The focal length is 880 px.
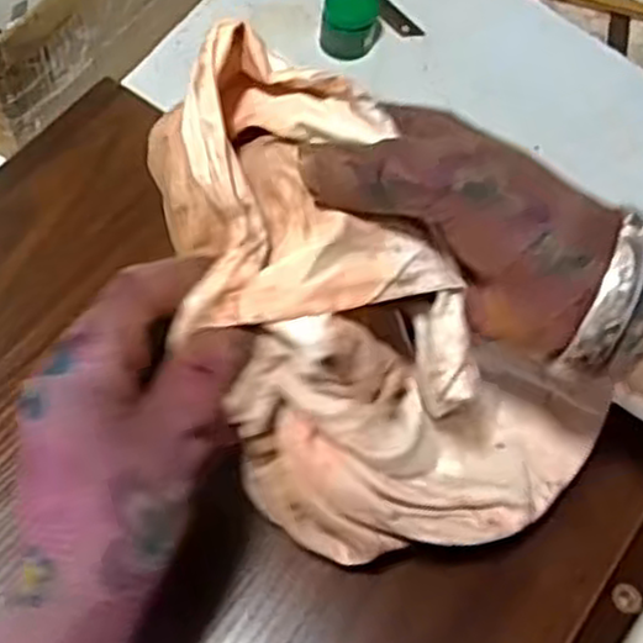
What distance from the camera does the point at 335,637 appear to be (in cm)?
40.2

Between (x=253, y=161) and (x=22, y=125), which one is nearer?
(x=253, y=161)

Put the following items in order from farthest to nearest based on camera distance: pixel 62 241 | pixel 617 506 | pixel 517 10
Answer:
1. pixel 517 10
2. pixel 62 241
3. pixel 617 506

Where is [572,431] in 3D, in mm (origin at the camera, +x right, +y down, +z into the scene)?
(112, 48, 430)

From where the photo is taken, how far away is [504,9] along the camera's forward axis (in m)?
0.709

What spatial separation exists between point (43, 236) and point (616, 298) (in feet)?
0.999

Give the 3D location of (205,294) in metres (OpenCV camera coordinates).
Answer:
(-0.043, -0.010, 0.321)

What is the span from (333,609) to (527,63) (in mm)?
469

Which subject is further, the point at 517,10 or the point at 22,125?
the point at 517,10

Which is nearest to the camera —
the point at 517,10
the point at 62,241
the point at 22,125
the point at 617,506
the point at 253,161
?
the point at 253,161

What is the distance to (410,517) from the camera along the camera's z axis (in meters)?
0.372

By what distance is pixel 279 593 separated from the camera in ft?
1.346

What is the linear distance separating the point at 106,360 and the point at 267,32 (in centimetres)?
48.1

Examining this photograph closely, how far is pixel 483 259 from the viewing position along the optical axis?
0.313 m

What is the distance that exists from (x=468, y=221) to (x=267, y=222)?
73 mm

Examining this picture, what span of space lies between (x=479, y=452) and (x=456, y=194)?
0.515ft

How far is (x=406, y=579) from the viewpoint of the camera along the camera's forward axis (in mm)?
418

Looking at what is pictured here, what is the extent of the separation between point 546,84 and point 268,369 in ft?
1.517

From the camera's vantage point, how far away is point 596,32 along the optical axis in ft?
2.391

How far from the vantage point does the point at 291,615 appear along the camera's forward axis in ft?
1.331

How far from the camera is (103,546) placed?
280 millimetres

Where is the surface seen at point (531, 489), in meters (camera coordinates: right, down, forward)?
(0.087, 0.069, 0.402)

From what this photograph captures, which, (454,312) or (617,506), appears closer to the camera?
(454,312)
